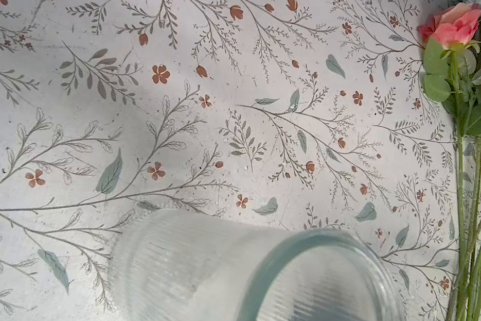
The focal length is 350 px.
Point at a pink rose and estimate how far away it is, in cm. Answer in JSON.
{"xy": [451, 28], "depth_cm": 45.6}
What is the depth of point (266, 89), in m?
0.352
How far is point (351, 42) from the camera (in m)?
0.419
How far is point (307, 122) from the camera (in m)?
0.370
